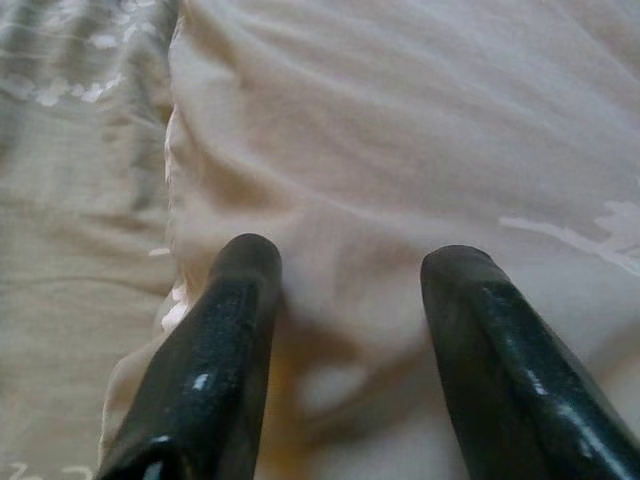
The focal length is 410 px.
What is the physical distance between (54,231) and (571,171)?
0.711 ft

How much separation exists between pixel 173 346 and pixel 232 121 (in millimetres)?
106

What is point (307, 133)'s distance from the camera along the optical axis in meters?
0.14

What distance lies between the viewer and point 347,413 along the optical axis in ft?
0.33

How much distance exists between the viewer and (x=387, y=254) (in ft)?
0.38

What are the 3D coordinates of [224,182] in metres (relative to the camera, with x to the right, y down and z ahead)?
(-0.036, -0.021, 0.148)

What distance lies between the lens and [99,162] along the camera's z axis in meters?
0.20

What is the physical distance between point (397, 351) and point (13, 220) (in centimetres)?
17.8

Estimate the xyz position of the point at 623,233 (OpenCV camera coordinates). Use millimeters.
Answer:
(101, -3, 134)

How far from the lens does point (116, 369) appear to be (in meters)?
0.17

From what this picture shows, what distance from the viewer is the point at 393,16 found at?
0.15m

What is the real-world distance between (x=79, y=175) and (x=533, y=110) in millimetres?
204

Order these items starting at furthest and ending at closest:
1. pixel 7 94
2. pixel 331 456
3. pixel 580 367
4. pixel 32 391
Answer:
pixel 7 94
pixel 32 391
pixel 331 456
pixel 580 367

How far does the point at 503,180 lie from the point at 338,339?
8.0cm

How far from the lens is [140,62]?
226 millimetres

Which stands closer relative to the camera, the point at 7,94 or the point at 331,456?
the point at 331,456

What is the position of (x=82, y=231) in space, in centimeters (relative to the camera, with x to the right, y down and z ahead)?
(-11.1, -0.4, 18.7)

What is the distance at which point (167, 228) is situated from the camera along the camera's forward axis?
0.20 m

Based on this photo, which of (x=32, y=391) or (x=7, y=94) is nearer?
(x=32, y=391)

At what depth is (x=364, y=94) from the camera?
14.2 centimetres

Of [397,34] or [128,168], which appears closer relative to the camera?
[397,34]

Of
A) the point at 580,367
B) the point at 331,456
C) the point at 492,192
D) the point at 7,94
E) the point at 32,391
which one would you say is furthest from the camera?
the point at 7,94

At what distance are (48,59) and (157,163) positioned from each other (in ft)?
0.26
